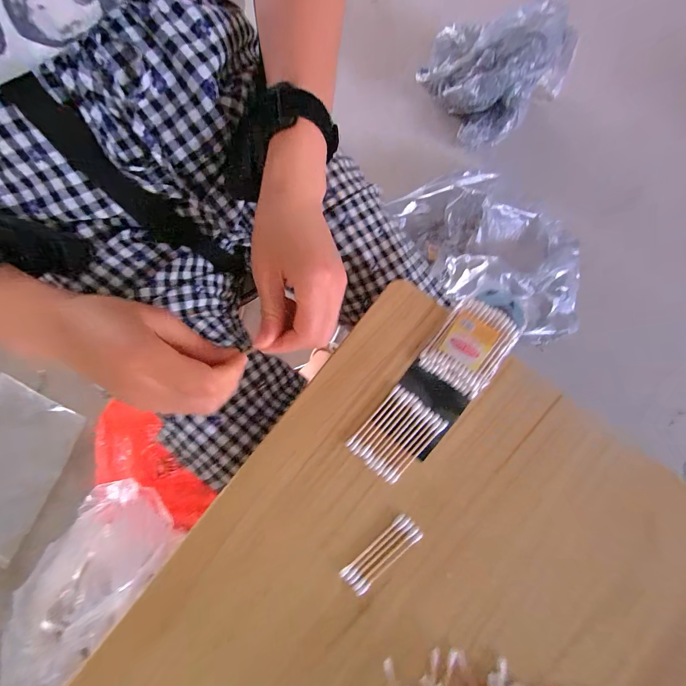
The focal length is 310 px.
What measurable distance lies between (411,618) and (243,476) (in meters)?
0.184

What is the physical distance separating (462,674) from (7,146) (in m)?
0.529

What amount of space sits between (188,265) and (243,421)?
17.1 cm

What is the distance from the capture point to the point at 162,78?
9.80 inches

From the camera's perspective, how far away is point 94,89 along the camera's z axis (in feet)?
0.757

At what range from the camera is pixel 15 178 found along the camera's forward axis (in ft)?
0.825

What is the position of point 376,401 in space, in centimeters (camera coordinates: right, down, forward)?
(3.1, 5.5, 28.3)

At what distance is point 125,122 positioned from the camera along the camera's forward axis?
248 mm

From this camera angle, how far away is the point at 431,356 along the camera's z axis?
283mm

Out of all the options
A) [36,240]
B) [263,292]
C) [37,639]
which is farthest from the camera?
[37,639]

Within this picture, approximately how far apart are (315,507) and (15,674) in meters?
0.870

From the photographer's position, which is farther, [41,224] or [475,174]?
[475,174]

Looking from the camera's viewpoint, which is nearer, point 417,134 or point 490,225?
point 490,225

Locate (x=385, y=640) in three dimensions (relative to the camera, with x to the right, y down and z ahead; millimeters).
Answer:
(35, 244, 242)

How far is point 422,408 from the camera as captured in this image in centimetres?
27.4

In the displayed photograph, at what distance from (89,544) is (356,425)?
0.600 m

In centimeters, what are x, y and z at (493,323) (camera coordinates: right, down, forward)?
(14.0, -1.7, 28.2)

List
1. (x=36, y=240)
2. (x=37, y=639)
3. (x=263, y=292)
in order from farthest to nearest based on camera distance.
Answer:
(x=37, y=639), (x=36, y=240), (x=263, y=292)

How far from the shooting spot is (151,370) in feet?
0.645

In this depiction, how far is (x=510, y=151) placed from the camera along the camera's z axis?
1.149 metres

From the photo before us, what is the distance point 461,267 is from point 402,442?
52.8cm

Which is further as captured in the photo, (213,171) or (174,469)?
(174,469)

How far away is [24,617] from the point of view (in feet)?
1.992
